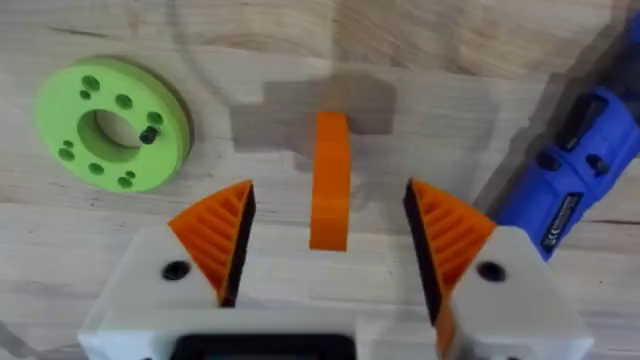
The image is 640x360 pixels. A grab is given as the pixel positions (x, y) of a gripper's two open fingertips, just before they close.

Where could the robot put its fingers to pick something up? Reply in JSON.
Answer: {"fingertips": [[291, 184], [368, 186]]}

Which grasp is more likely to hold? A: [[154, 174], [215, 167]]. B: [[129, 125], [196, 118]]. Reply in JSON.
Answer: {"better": "B", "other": "finger_hits_object"}

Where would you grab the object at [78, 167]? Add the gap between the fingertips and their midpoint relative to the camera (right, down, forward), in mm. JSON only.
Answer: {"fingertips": [[42, 58], [118, 121]], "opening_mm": 52, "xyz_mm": [-151, -52, 228]}

